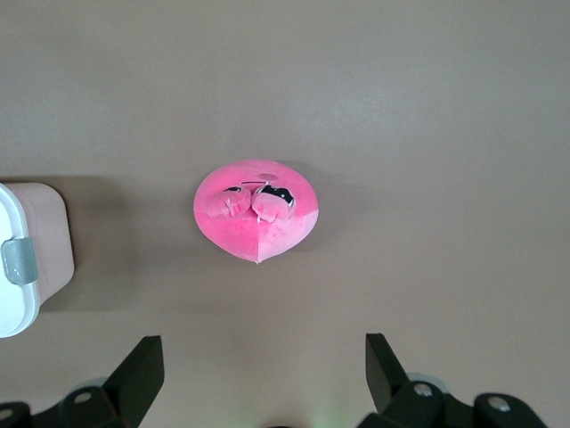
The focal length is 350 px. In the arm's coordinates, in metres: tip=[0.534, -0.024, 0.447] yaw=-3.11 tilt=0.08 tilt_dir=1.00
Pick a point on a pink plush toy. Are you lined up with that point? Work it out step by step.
Pink plush toy: at (256, 207)
Spot straight below the gripper: (287, 221)
Offset right in the picture ≈ -0.037 m
Offset up in the picture ≈ 0.020 m
Picture right, in the arm's axes = (cos(yaw), sin(yaw)) = (cos(-3.11), sin(-3.11)) = (-1.000, -0.032)
Picture up, in the arm's axes = (-sin(yaw), cos(yaw)) = (0.032, -1.000)
Move = offset right × picture right + offset up × picture up = -0.037 × (-1.000, -0.032) + 0.020 × (0.032, -1.000) = (0.038, -0.019) m
Goal = tip + move = (0.534, -0.024) + (0.038, -0.019) = (0.572, -0.043) m
Distance to move = √(0.038² + (-0.019)²) = 0.042 m
Lined up (within 0.02 m)? 0.042 ≥ 0.02, so no
